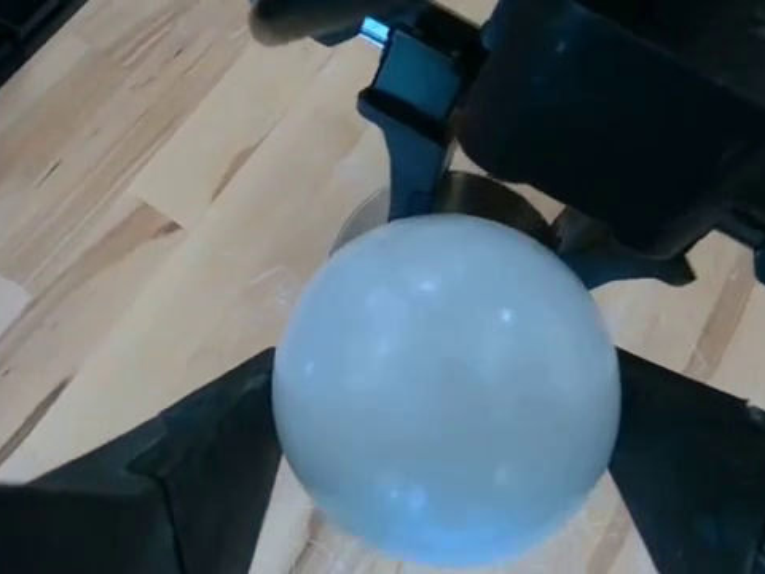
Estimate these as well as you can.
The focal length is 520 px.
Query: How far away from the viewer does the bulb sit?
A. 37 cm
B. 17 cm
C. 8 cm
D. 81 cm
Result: C.
